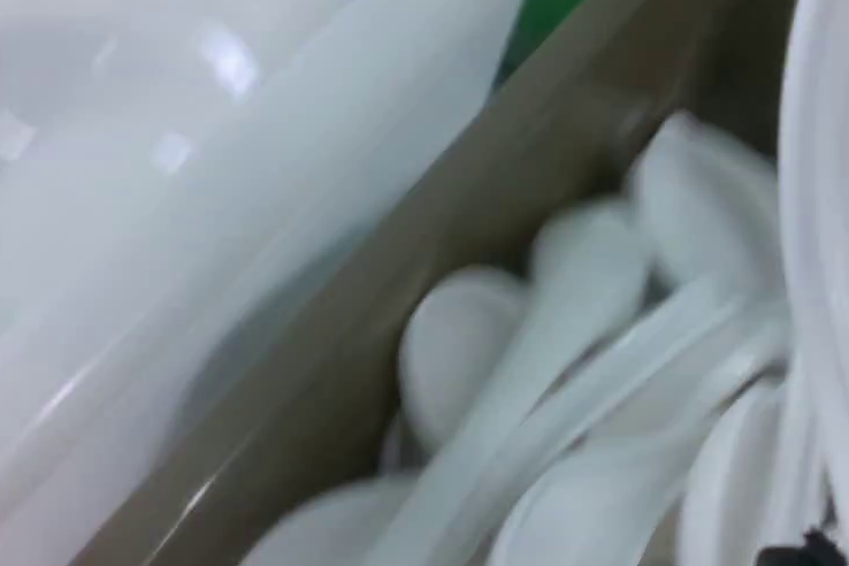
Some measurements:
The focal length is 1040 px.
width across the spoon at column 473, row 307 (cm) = 2.5
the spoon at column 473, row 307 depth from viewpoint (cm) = 28.1
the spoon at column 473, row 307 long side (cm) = 4.9
